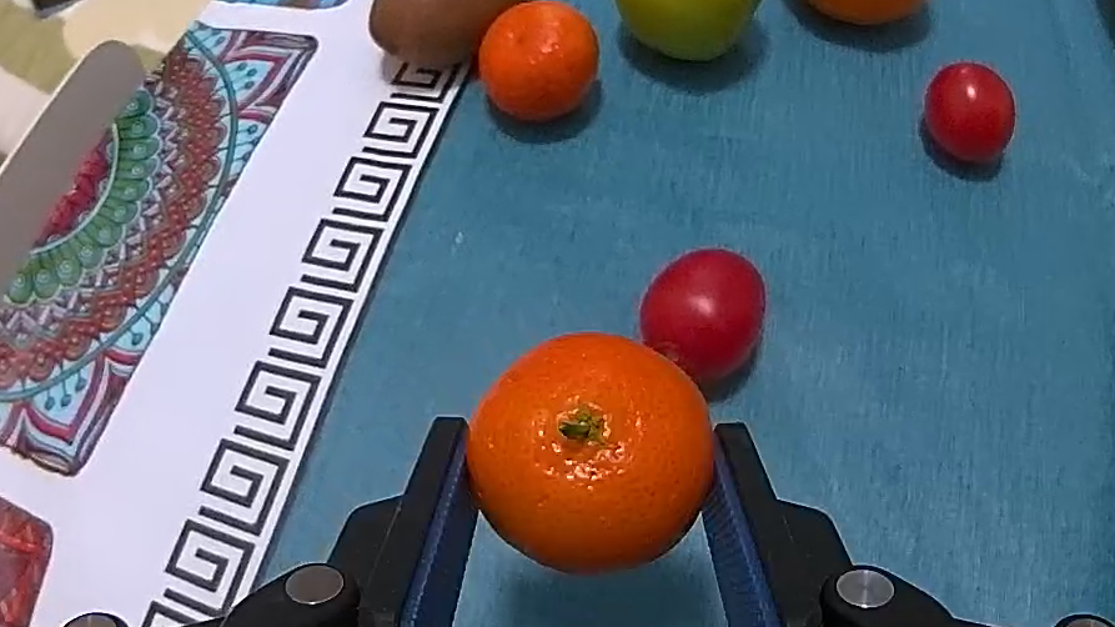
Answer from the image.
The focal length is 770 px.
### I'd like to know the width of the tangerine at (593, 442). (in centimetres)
Around 3.4 centimetres

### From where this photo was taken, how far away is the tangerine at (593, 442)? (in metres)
Around 0.098 metres

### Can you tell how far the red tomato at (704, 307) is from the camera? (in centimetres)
Around 18.0 centimetres

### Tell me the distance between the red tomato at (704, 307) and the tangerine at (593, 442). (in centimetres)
Around 8.6 centimetres

